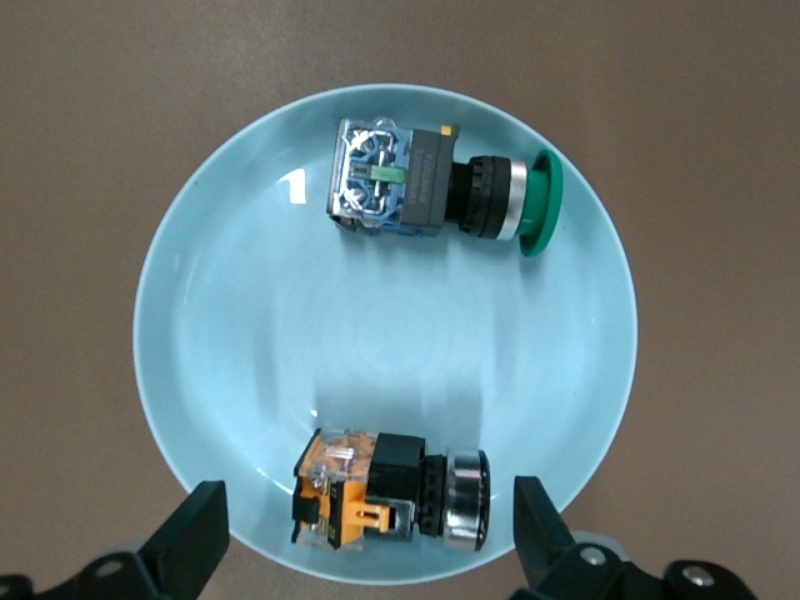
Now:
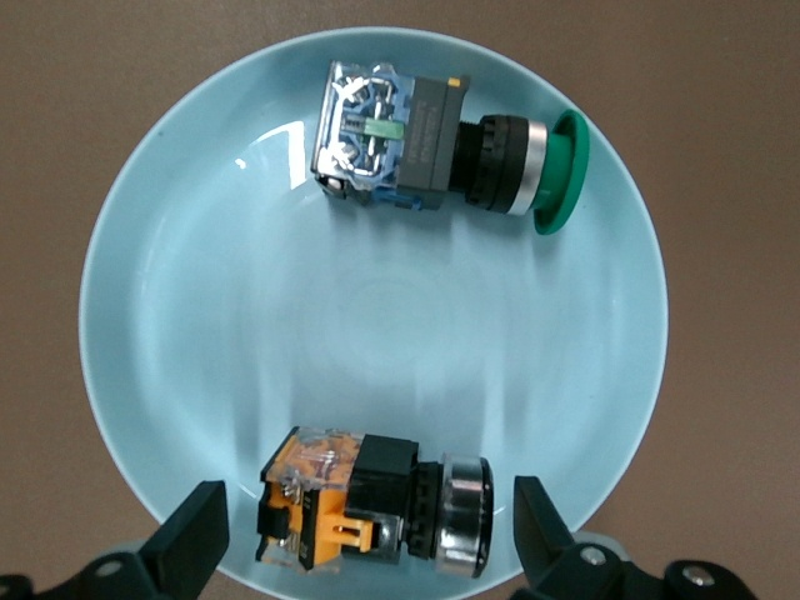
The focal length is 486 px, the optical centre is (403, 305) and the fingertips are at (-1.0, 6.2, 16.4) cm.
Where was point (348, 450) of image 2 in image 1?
[365, 447]
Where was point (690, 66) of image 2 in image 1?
[652, 100]
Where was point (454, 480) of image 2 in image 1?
[456, 470]
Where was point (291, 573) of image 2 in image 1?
[322, 552]
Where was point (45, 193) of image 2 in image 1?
[95, 233]
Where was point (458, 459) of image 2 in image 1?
[459, 452]
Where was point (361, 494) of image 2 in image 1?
[378, 484]
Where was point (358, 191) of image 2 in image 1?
[366, 228]
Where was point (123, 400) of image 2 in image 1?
[171, 410]
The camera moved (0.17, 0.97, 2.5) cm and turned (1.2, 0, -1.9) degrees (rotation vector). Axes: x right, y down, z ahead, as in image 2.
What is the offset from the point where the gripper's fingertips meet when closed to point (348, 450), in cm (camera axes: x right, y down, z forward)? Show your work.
In image 1: (365, 447)
Lens distortion: small
With the camera's turn undone = (365, 447) rotated by (-1.2, 0, 1.9) degrees = (360, 457)
Disparity in x = 360 - 348 = 12 px
Pixels from centre = 360 - 403 = -43 px
Depth = (focal length · move right - pixels from centre · move ahead) / disparity = (486 · 0.17 - (-43) · 2.5) / 12 = (82.62 - (-107.5)) / 12 = 190.12 / 12 = 15.8 cm
Right of the camera = (x - centre x) · depth / focal length = (348 - 403) · 15.8 / 486 = -1.8 cm
Down from the camera = (y - centre y) · depth / focal length = (450 - 305) · 15.8 / 486 = 4.7 cm
From the fingertips = (right, down, depth) - fingertips = (-1.8, 4.7, 15.8) - (-1.0, 6.2, 16.4) = (-0.8, -1.5, -0.6) cm
Is that point where the fingertips would close? maybe
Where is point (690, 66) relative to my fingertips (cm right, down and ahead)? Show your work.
In image 1: (652, 100)
Lens distortion: small
With the camera's turn undone = (652, 100) rotated by (-1.2, 0, 1.9) degrees = (656, 120)
Disparity in y = 120 - 66 = 54 px
Pixels from centre = 120 - 305 = -185 px
Depth = (focal length · move down - pixels from centre · move ahead) / disparity = (486 · 0.97 - (-185) · 2.5) / 54 = (471.42 - (-462.5)) / 54 = 933.92 / 54 = 17.3 cm
Right of the camera = (x - centre x) · depth / focal length = (690 - 403) · 17.3 / 486 = 10.2 cm
Down from the camera = (y - centre y) · depth / focal length = (66 - 305) · 17.3 / 486 = -8.5 cm
From the fingertips = (right, down, depth) - fingertips = (10.2, -8.5, 17.3) - (-1.0, 6.2, 16.4) = (11.2, -14.7, 0.9) cm
Is that point where the fingertips would close? no
